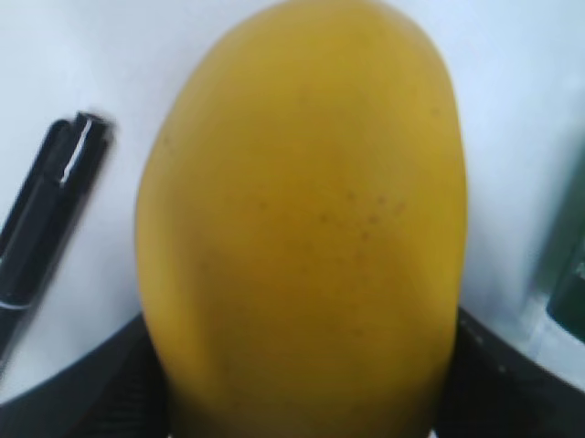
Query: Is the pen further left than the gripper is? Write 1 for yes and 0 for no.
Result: 1
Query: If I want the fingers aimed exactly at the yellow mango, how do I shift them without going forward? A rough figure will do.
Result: 0 inches left / 2 inches up.
